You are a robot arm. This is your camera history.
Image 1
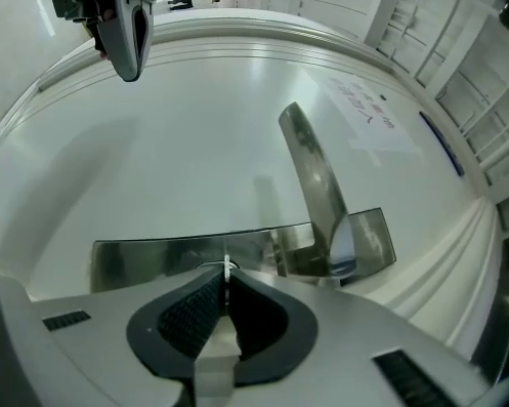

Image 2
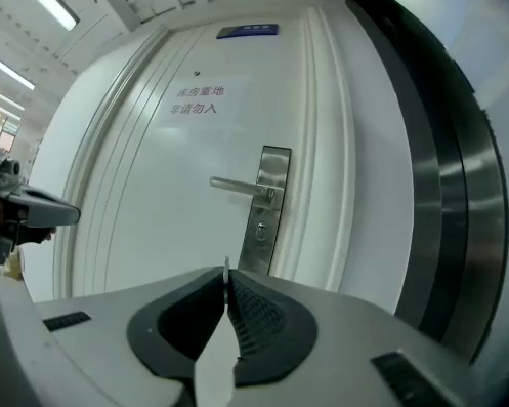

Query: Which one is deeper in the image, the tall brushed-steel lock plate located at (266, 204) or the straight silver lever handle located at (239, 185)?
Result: tall brushed-steel lock plate
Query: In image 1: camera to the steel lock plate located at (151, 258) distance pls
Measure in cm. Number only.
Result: 11.7
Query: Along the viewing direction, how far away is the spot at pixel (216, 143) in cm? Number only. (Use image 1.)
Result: 17.7
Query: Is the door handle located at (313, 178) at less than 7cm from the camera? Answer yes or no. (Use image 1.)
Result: No
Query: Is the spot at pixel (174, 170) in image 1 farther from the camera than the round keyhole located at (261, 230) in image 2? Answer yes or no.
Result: No
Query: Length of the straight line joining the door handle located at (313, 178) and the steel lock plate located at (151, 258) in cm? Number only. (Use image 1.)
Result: 14.7
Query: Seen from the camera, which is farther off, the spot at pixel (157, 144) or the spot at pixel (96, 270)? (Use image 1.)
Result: spot at pixel (157, 144)
